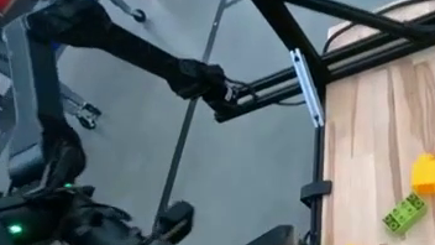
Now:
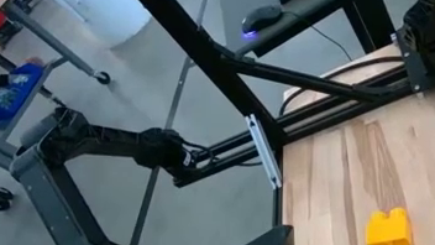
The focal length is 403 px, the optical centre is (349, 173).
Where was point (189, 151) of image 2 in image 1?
[231, 87]
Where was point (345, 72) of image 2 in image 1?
[396, 9]
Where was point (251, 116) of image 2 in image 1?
[296, 51]
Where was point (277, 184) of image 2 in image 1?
[319, 123]
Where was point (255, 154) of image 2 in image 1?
[297, 91]
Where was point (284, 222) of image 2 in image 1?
[326, 160]
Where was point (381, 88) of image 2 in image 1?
[434, 26]
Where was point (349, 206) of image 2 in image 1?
[393, 147]
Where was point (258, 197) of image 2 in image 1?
[291, 142]
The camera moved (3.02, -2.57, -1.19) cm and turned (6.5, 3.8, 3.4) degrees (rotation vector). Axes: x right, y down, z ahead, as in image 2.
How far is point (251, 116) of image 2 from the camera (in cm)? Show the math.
Same point in image 1: (296, 51)
Lens distortion: small
Without the rotation = (296, 51) rotated by (-6.5, -3.8, -3.4) degrees = (265, 102)
Parallax in x = 265 - 251 = 14 px
Pixels from centre = 265 - 349 = -84 px
Depth = (focal length · move right - pixels from centre · move ahead) / parallax = (403 · 3.02 - (-84) · (-1.19)) / 14 = (1217.06 - 99.96) / 14 = 1117.1 / 14 = 79.8 cm
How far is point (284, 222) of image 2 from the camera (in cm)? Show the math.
Same point in image 1: (326, 160)
Lens distortion: small
Without the rotation = (326, 160) rotated by (-6.5, -3.8, -3.4) degrees = (300, 208)
Parallax in x = 300 - 284 = 16 px
Pixels from centre = 300 - 349 = -49 px
Depth = (focal length · move right - pixels from centre · move ahead) / parallax = (403 · 3.02 - (-49) · (-1.19)) / 16 = (1217.06 - 58.31) / 16 = 1158.75 / 16 = 72.4 cm
